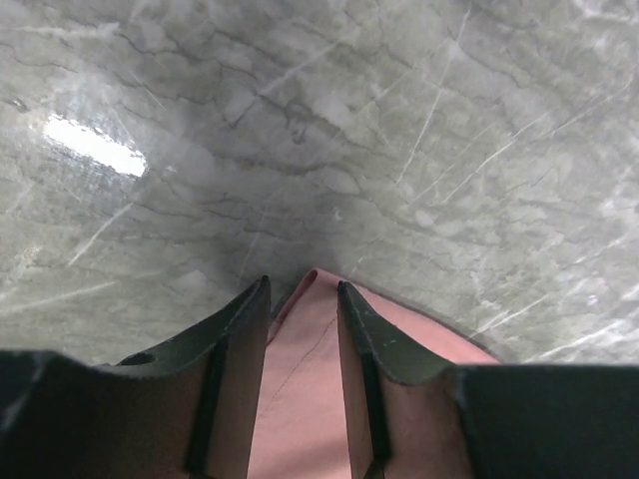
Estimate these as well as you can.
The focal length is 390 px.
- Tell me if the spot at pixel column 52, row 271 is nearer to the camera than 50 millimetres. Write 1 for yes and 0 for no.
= 0
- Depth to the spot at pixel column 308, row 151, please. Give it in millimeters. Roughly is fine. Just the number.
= 130
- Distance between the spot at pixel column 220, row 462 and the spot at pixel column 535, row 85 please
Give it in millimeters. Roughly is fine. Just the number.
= 153
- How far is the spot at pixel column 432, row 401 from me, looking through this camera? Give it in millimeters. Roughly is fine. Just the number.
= 39
